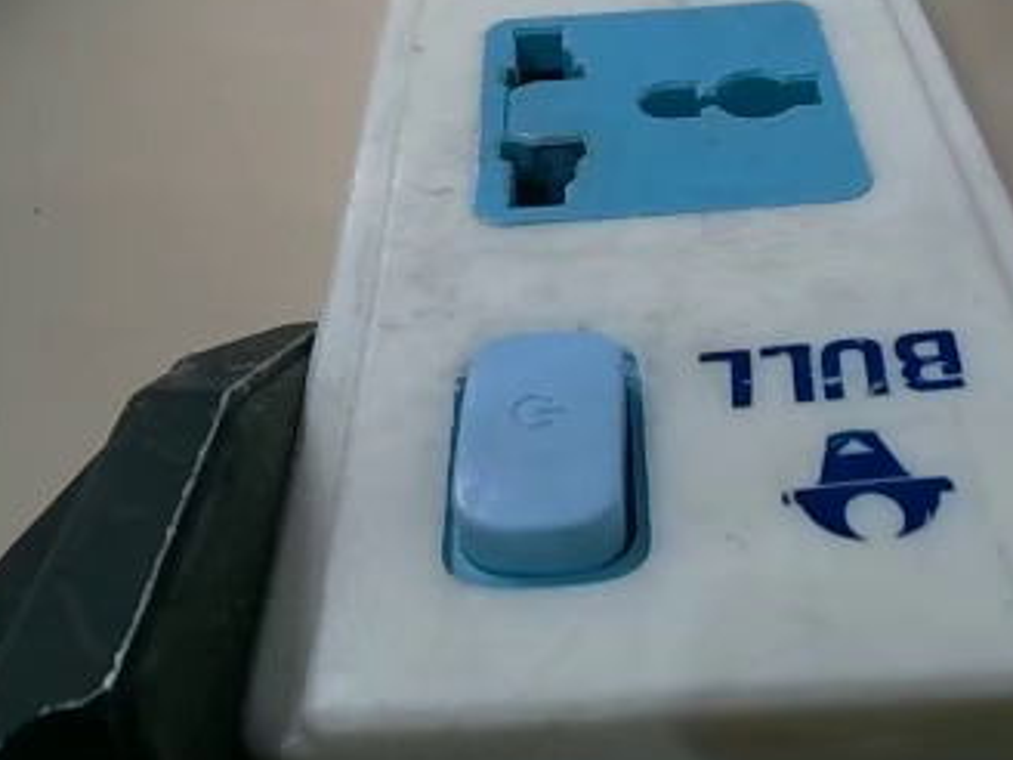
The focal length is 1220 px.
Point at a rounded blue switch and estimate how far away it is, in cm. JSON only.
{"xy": [545, 502], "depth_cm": 7.0}
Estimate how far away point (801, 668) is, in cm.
6.6
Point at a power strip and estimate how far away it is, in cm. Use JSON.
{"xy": [730, 560], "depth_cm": 7.0}
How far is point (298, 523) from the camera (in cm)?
7.3
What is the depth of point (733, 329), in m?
0.083
